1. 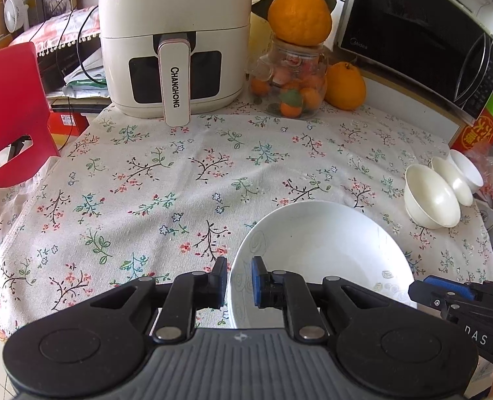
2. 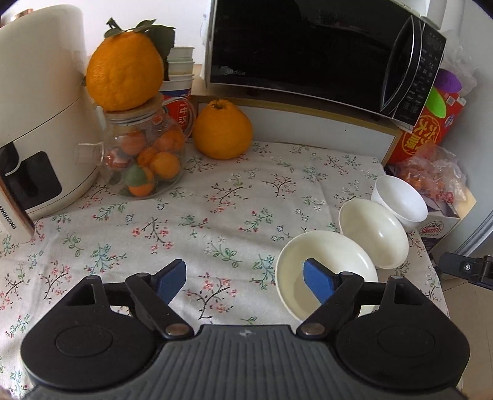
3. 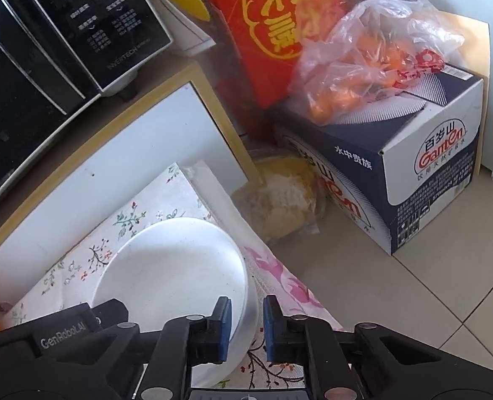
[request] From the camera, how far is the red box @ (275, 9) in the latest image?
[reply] 0.413 m
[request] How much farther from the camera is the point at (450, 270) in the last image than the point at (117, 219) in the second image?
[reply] 0.166 m
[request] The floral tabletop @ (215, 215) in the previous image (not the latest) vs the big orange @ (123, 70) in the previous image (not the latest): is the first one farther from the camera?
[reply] yes
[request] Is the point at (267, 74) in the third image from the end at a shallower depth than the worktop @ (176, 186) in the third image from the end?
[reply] no
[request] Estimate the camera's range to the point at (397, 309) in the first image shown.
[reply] 0.063 m
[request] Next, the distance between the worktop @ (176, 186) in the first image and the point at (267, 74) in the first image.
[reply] 0.229 m
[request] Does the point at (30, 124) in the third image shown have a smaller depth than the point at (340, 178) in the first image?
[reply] yes
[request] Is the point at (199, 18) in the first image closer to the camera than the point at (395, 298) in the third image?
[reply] yes
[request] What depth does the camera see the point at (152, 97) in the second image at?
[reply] 0.254 m
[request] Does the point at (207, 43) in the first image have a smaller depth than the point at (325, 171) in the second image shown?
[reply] yes
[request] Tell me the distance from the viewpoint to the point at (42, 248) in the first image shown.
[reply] 0.196 m
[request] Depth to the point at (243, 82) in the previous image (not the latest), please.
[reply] 0.345 m
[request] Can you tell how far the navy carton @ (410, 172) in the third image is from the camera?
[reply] 0.391 m
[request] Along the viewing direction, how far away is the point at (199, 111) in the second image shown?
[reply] 0.429 m
